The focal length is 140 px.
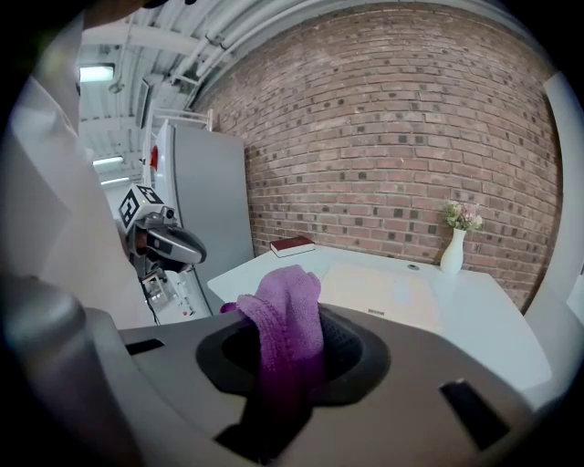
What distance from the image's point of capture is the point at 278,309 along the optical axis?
0.265 feet

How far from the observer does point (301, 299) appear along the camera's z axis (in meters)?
0.090

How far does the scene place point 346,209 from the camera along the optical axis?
0.724 meters

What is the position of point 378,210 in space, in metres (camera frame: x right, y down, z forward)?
(0.426, -0.121, 0.633)

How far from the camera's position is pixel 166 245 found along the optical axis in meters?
0.175

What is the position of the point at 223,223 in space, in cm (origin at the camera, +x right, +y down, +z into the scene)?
(-48.6, -7.5, 88.0)

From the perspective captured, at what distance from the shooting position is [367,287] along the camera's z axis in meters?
0.353

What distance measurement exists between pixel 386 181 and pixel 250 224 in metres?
1.056

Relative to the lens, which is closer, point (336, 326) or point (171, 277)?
point (336, 326)

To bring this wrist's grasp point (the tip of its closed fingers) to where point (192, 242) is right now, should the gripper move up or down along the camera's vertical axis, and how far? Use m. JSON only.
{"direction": "up", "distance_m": 0.037}

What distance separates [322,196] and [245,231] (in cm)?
64.8

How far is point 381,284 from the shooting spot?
35.9cm

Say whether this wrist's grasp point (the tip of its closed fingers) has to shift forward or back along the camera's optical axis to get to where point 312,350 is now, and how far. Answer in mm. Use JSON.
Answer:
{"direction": "back", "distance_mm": 30}

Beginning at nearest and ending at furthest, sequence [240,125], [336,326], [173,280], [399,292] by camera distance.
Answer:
[336,326] → [399,292] → [240,125] → [173,280]

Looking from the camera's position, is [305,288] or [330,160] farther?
[330,160]

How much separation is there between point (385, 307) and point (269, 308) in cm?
33.6

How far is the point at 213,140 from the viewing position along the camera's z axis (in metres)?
0.719

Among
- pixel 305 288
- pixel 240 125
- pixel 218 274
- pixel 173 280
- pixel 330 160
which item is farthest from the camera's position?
pixel 173 280

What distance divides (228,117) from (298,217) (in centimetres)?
124.6

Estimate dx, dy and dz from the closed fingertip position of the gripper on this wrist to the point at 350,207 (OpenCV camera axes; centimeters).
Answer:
(31.3, -19.6, 60.1)

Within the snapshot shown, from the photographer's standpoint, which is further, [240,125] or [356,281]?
[240,125]

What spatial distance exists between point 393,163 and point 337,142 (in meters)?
0.313

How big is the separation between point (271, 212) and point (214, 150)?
0.578 meters

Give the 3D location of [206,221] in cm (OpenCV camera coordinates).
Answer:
(-54.7, -8.0, 77.6)

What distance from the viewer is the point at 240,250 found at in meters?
1.031

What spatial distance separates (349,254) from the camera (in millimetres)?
722

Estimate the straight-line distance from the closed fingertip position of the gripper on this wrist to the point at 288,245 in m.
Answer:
0.648
